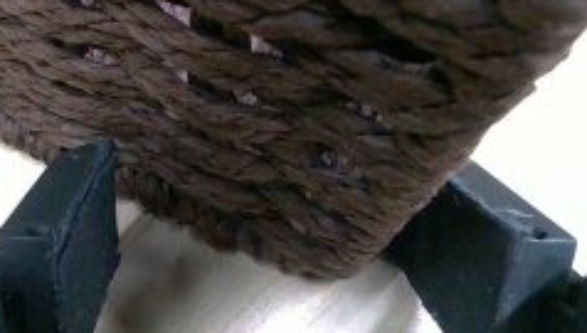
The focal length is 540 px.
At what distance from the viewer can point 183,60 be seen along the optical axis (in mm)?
73

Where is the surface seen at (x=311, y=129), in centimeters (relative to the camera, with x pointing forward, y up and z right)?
(7.3, 0.5, 0.2)

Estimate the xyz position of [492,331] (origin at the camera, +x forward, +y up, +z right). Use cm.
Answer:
(7.6, -2.2, 2.6)

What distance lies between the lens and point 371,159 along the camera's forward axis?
72 mm

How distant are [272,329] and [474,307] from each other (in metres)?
0.05

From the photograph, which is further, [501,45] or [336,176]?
[336,176]

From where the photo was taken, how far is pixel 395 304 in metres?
0.11

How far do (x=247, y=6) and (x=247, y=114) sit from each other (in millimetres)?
18

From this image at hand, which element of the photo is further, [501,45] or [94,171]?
[94,171]

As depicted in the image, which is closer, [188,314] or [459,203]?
[459,203]

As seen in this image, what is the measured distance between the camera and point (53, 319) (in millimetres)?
66

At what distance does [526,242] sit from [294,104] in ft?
0.11

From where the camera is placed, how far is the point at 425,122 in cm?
6.4

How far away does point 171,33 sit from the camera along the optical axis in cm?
7.0

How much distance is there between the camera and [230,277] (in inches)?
4.28

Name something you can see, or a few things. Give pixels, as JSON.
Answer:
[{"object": "basket", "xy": [181, 8]}]

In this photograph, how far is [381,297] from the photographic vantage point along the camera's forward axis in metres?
0.11
